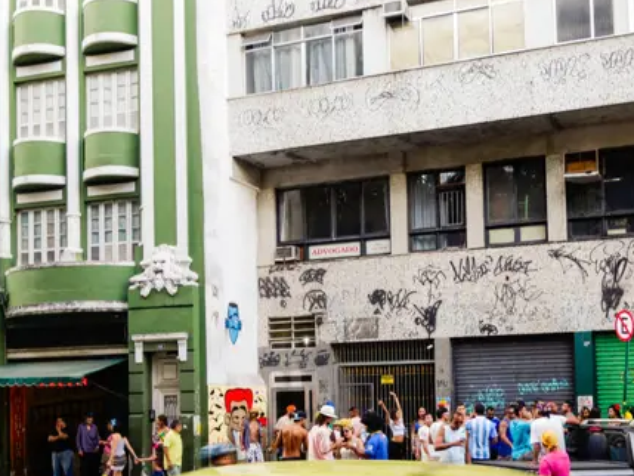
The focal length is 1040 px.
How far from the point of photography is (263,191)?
2396cm

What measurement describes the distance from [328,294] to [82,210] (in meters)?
5.94

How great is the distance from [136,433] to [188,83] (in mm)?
7609

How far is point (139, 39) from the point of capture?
2339cm

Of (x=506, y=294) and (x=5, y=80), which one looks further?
(x=5, y=80)

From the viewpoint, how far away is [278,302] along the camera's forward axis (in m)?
23.3

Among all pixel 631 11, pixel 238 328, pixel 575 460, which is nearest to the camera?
pixel 575 460

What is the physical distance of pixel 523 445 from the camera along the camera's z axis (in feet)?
54.7

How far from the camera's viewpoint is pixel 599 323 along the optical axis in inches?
776

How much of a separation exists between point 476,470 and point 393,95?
51.8ft

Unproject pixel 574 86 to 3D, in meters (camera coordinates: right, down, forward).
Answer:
(4.84, -2.85, 19.35)

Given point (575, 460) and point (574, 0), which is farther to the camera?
point (574, 0)

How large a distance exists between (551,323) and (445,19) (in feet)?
21.5

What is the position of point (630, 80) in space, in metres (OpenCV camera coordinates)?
(5.77, -2.90, 18.90)

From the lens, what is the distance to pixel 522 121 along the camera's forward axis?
20099mm

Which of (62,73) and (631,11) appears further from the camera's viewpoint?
(62,73)

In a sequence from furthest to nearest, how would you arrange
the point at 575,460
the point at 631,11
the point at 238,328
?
the point at 238,328 → the point at 631,11 → the point at 575,460

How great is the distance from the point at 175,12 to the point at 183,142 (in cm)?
293

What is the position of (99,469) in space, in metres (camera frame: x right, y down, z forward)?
(-4.66, 4.97, 22.48)

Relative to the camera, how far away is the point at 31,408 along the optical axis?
24.8m

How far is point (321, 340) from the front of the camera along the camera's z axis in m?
22.5

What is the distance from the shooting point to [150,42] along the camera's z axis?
2322cm

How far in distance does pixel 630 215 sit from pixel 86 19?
1268 centimetres
